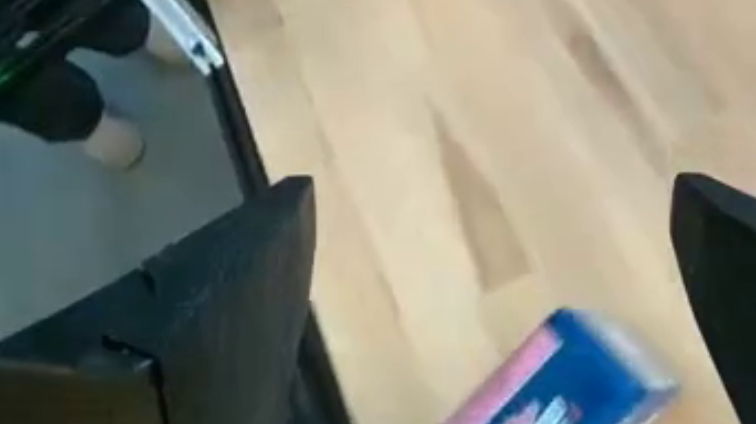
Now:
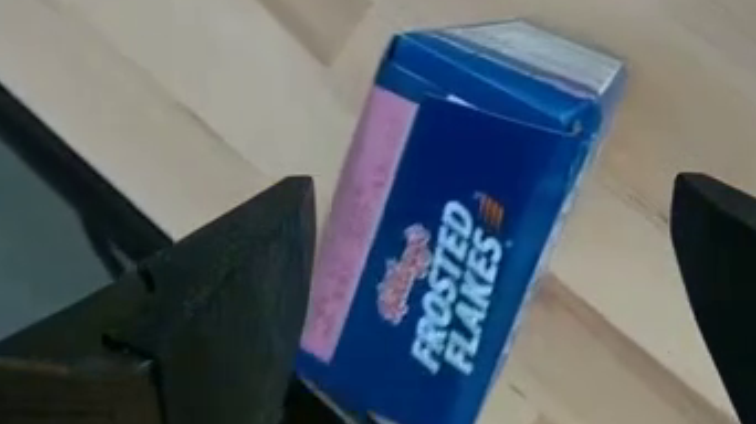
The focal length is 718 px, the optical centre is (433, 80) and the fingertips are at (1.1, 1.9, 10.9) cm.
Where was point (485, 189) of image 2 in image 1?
[577, 401]
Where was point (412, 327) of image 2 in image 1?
out of view
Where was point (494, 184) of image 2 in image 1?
[582, 399]
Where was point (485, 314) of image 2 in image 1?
out of view
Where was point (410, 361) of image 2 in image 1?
out of view
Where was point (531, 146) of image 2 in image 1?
[610, 383]
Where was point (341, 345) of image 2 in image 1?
out of view
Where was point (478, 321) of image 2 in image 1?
out of view
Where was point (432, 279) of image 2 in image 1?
out of view
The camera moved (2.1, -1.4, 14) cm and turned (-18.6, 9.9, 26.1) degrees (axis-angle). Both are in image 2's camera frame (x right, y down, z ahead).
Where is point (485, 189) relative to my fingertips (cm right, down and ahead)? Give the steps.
Same point in image 1: (577, 401)
Lens distortion: small
With the camera's turn undone = (577, 401) rotated by (18.6, -9.9, -26.1) degrees = (512, 92)
Disparity in y = 92 - 189 = -97 px
Pixels from centre = 92 - 80 = 12 px
Depth = (focal length × move down - pixels from centre × move ahead) / disparity = (718 × (-1.4) - 12 × 14) / (-97) = (-1005.2 - 168) / (-97) = -1173.2 / (-97) = 12.1 cm
Right of the camera = (x - centre x) × depth / focal length = (485 - 433) × 12.1 / 718 = 0.9 cm
Down from the camera = (y - centre y) × depth / focal length = (189 - 80) × 12.1 / 718 = 1.8 cm
Offset = (right, down, depth) - fingertips = (0.9, 1.8, 12.1) - (1.1, 1.9, 10.9) = (-0.2, -0.1, 1.2) cm
Between the fingers? maybe
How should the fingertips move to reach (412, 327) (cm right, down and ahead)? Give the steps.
Same point in image 1: out of view, so can't triangulate
Depth by eye ≈ 13.0 cm
Right of the camera = (x - centre x) × depth / focal length = (412 - 433) × 13.0 / 718 = -0.4 cm
Down from the camera = (y - centre y) × depth / focal length = (327 - 80) × 13.0 / 718 = 4.5 cm
Offset = (right, down, depth) - fingertips = (-0.4, 4.5, 13.0) - (1.1, 1.9, 10.9) = (-1.5, 2.6, 2.1) cm
Between the fingers? no
